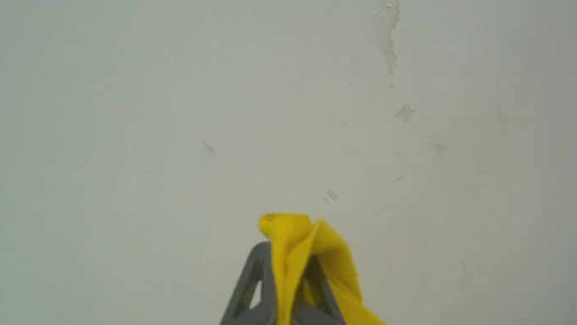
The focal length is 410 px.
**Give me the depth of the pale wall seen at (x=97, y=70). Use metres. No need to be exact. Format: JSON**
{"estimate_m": 0.36}

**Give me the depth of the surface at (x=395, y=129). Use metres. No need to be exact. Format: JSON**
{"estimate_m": 0.39}

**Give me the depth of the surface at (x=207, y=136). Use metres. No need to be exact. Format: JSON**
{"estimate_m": 0.37}

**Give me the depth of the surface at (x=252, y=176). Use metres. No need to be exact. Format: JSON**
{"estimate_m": 0.38}

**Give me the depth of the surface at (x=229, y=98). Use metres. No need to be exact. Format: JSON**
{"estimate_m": 0.37}

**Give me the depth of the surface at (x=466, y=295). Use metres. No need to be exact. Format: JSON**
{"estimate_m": 0.41}

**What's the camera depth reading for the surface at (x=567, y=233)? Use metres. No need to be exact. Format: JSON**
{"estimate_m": 0.41}

